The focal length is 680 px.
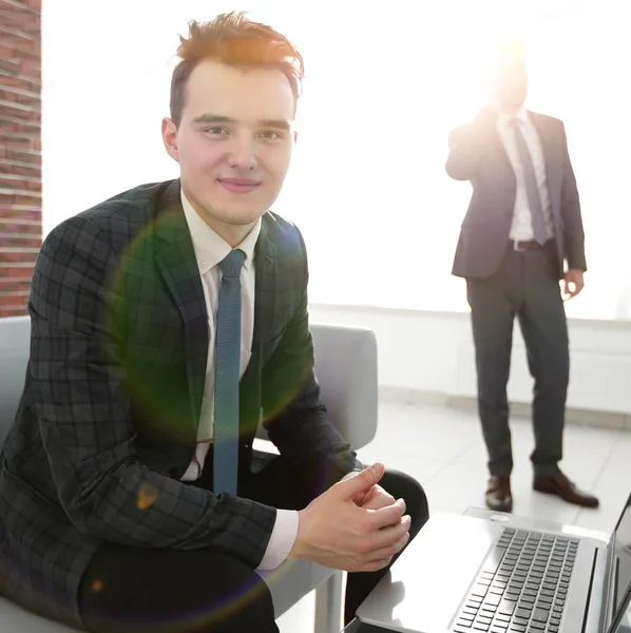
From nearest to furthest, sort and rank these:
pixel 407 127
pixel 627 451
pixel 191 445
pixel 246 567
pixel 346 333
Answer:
pixel 246 567 → pixel 191 445 → pixel 346 333 → pixel 627 451 → pixel 407 127

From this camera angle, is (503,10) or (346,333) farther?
(503,10)

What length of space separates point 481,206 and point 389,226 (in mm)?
2116

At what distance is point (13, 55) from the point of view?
244cm

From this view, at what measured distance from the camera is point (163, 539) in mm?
933

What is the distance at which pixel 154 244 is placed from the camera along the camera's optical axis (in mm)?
1104

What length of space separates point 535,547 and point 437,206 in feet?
12.4

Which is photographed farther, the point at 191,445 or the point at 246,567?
the point at 191,445

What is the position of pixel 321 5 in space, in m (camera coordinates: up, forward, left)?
(2.02, 4.43, -0.04)

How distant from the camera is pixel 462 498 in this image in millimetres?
2857

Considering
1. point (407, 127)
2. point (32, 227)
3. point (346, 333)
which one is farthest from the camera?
point (407, 127)

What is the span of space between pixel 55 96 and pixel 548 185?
16.8 ft

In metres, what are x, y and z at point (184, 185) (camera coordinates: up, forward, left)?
(0.23, 1.17, 0.23)

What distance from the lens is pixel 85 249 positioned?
1010 mm

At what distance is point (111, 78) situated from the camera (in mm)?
5996

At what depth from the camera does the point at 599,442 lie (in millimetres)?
3828

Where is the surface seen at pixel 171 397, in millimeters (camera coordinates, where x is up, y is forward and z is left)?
(-134, 1126, 238)

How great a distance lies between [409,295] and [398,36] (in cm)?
179

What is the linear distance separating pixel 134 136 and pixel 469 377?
3.53 m

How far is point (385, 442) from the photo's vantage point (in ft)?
12.3

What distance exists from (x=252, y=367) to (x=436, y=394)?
3.66m

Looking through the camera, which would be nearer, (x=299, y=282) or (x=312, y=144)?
(x=299, y=282)

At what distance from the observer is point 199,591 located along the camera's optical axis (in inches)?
34.8
